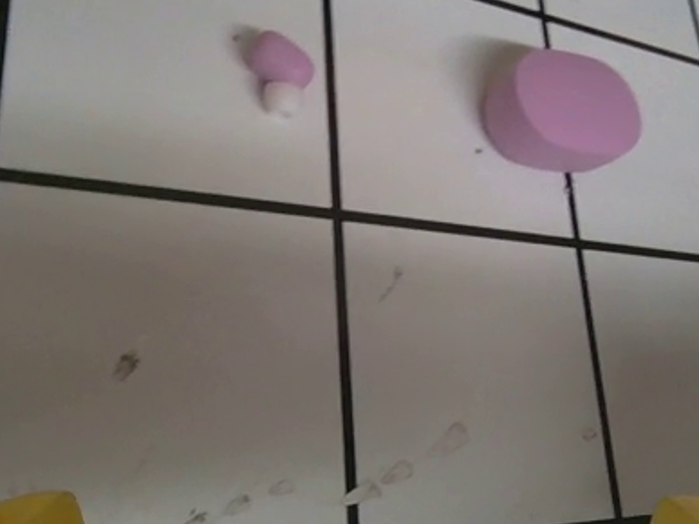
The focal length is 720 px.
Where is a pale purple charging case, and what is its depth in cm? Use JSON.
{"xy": [562, 112], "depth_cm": 25.0}
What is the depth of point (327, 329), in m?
0.213
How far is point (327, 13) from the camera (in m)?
0.247
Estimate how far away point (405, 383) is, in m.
0.220
